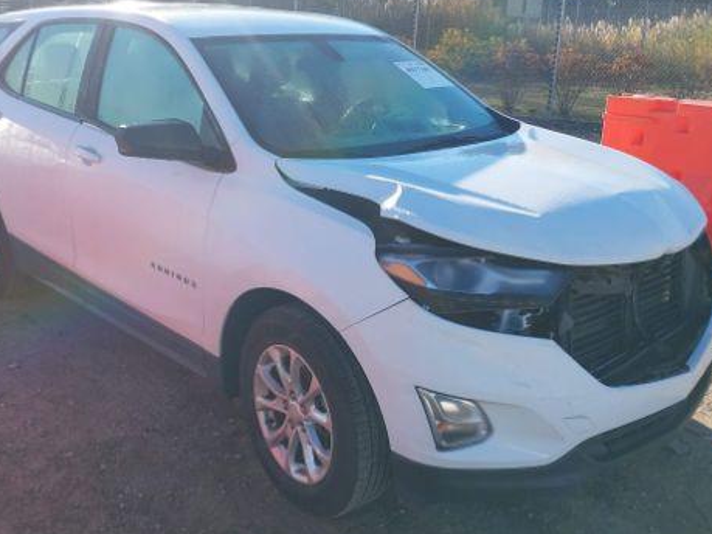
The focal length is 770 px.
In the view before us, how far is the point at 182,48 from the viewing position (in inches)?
130

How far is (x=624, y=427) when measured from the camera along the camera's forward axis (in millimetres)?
2553

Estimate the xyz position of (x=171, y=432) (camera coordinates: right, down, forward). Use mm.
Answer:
(-825, 736, 3481)

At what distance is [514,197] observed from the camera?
265 centimetres

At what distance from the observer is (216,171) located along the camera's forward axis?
3009mm

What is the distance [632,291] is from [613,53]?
12.4m

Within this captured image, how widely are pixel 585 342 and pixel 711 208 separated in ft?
11.4

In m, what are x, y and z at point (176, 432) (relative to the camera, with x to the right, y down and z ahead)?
(-0.80, 0.74, 3.48)

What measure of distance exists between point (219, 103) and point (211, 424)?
1456 millimetres

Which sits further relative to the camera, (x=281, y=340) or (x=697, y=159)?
(x=697, y=159)

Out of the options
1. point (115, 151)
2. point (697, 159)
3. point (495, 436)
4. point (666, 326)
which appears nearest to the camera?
point (495, 436)

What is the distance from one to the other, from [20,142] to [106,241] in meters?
0.97

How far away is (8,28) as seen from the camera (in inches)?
182

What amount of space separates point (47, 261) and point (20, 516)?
62.3 inches

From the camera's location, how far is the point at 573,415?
7.84ft

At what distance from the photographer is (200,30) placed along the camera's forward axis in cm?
341

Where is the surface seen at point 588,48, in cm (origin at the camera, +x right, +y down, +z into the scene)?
(434, -406, 1409)

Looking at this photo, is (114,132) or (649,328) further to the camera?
(114,132)

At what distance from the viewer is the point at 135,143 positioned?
2.95 meters

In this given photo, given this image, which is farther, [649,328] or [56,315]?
[56,315]

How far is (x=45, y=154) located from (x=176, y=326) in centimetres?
129

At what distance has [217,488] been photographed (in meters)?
3.11

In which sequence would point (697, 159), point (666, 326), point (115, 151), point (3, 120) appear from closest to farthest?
point (666, 326) → point (115, 151) → point (3, 120) → point (697, 159)
